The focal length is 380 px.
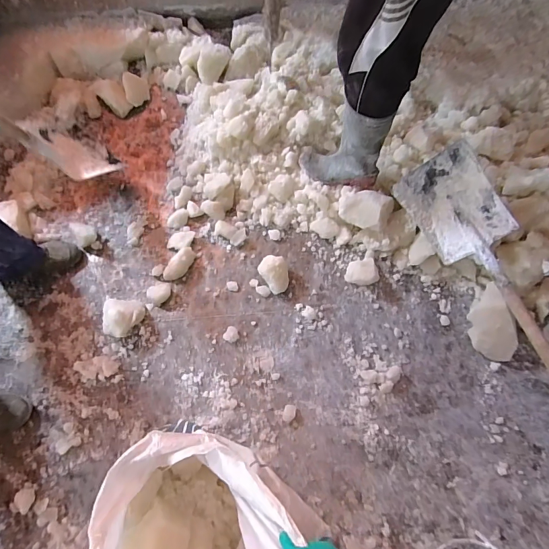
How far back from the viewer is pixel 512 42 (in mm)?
1404

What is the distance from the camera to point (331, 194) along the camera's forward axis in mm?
1262

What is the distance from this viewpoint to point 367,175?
1.228 meters

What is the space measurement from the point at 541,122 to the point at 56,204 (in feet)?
5.856

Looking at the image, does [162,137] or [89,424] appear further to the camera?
[162,137]

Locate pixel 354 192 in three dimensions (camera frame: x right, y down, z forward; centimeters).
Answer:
(26.4, -27.1, 123.3)

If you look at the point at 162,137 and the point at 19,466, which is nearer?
the point at 19,466

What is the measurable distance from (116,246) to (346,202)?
776 millimetres

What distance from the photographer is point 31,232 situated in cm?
122.6

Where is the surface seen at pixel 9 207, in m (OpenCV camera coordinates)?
(-0.854, -0.216, 1.211)

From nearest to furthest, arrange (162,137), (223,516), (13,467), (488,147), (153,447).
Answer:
(153,447) → (223,516) → (13,467) → (488,147) → (162,137)

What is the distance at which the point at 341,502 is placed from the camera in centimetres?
96.8

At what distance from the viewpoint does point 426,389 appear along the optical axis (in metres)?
1.102

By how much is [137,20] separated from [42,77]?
0.413 m

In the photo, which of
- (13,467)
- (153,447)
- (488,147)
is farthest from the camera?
(488,147)

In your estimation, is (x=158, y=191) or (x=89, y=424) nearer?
(x=89, y=424)

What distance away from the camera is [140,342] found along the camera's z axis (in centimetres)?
114.4

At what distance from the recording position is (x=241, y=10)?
147.3 centimetres

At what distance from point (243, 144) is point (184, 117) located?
13.38 inches

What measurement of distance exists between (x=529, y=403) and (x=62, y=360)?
54.52 inches

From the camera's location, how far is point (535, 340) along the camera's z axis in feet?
3.351

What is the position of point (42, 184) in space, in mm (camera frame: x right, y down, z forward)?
(-806, -311, 1302)

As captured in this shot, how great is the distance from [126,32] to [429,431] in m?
1.705
